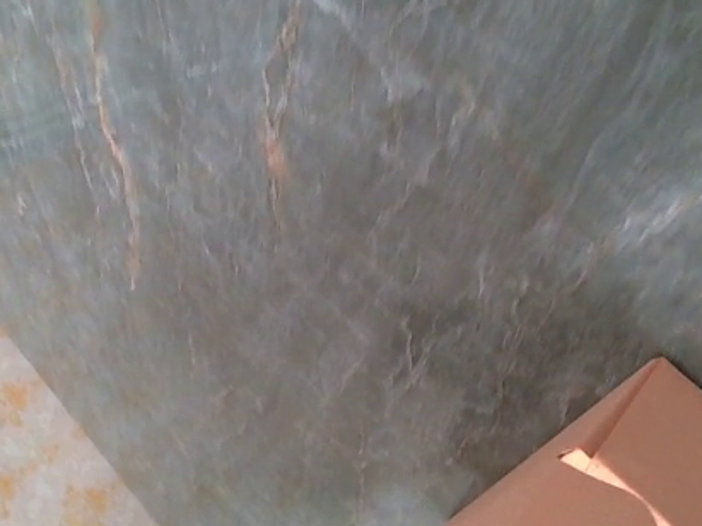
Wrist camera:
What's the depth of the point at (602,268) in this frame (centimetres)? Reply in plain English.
The point at (602,268) appears at a camera distance of 16.2 cm.

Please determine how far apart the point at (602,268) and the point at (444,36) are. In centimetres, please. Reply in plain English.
The distance from the point at (602,268) to the point at (444,36) is 6.8 cm.

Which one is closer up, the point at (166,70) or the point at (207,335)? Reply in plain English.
Comparing the point at (166,70) and the point at (207,335), the smaller distance from the camera belongs to the point at (166,70).

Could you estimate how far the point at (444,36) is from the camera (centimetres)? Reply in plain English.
Seen from the camera, the point at (444,36) lies at a depth of 16.2 cm.

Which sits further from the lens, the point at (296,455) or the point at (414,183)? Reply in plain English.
In this photo, of the point at (414,183) and the point at (296,455), the more distant one is the point at (296,455).

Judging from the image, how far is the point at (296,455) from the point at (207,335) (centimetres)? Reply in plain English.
From the point at (296,455) to the point at (207,335) it is 7.7 cm.

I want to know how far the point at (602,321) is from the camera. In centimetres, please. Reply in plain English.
The camera sees the point at (602,321) at a depth of 17.0 cm.

